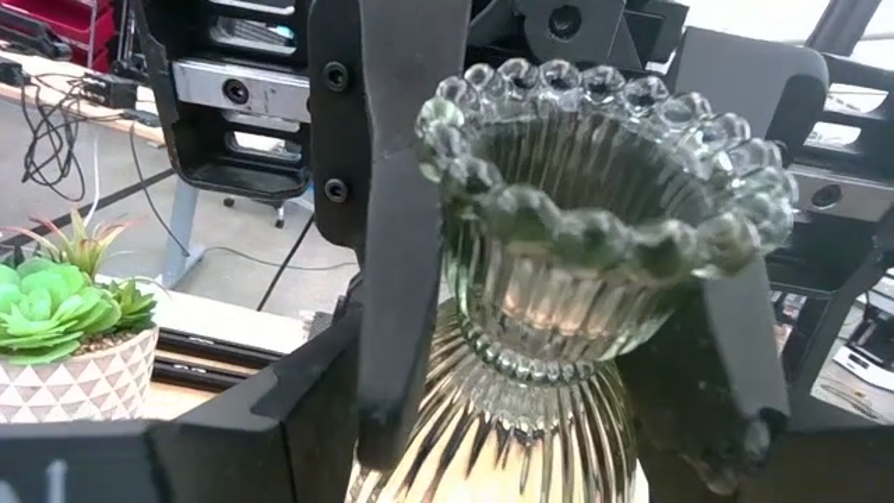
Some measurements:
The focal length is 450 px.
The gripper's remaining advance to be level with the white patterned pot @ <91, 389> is 191 millimeters.
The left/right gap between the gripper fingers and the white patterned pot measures 287 millimeters to the left.
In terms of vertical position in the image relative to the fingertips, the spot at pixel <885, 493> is further down.
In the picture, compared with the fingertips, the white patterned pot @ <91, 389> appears lower.
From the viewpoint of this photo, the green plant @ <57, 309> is 330 millimeters away.
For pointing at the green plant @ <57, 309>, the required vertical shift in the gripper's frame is down.
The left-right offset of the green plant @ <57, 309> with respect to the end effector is 301 millimeters to the left.
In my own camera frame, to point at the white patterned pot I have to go down.
